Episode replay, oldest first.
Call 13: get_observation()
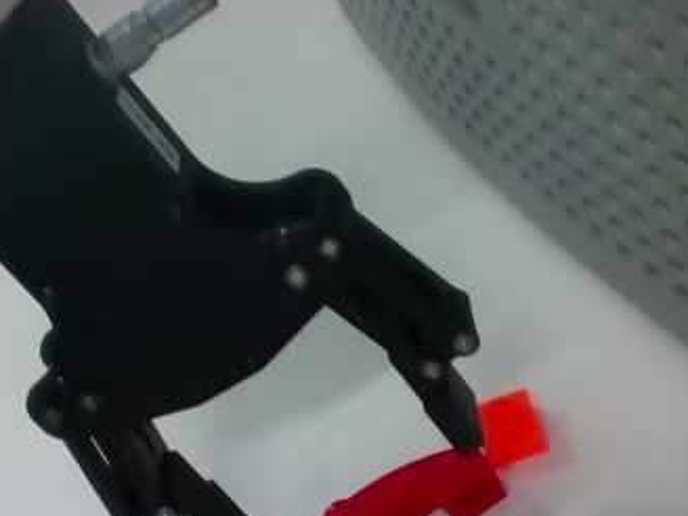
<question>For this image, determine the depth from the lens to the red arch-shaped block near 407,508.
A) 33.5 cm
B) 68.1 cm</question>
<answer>A) 33.5 cm</answer>
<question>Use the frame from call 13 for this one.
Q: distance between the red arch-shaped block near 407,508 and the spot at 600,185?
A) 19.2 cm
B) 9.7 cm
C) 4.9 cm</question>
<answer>B) 9.7 cm</answer>
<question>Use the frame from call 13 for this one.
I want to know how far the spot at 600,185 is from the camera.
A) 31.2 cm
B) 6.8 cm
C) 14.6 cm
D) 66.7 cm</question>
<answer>A) 31.2 cm</answer>
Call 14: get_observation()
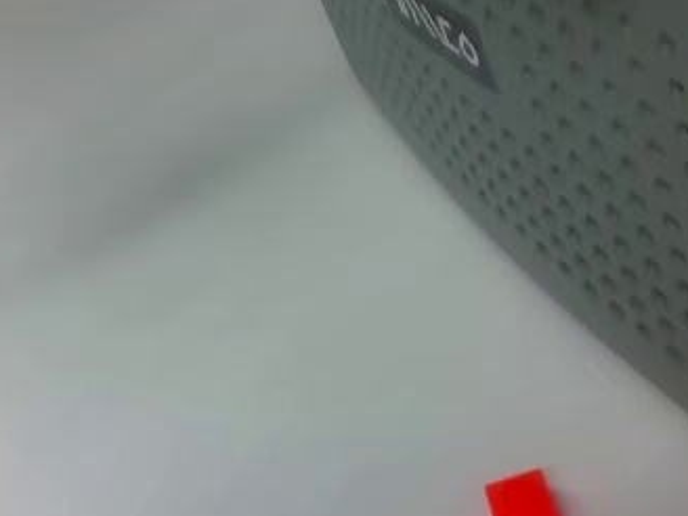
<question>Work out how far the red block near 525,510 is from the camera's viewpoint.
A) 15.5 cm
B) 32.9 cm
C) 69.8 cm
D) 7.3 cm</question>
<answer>B) 32.9 cm</answer>
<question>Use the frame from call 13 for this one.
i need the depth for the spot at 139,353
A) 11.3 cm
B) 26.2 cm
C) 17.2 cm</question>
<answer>B) 26.2 cm</answer>
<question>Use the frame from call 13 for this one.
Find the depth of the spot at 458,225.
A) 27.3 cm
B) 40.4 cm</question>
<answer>B) 40.4 cm</answer>
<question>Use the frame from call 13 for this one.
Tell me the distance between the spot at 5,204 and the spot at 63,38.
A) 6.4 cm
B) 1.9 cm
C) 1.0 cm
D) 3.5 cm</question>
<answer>D) 3.5 cm</answer>
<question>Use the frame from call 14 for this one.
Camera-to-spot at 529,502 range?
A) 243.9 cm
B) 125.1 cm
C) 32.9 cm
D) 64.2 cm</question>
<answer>C) 32.9 cm</answer>
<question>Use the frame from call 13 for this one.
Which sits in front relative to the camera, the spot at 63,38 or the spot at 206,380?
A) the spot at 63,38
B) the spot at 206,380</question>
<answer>A) the spot at 63,38</answer>
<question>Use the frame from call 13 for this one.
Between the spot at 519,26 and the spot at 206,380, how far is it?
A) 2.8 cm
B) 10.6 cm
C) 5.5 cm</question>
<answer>B) 10.6 cm</answer>
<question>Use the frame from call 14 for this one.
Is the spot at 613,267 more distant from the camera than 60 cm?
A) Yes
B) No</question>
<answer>B) No</answer>
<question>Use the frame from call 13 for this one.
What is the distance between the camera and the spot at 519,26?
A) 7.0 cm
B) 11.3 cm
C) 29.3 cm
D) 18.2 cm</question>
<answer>C) 29.3 cm</answer>
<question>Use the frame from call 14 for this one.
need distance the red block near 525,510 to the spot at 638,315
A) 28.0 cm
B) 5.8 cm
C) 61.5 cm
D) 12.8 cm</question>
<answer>B) 5.8 cm</answer>
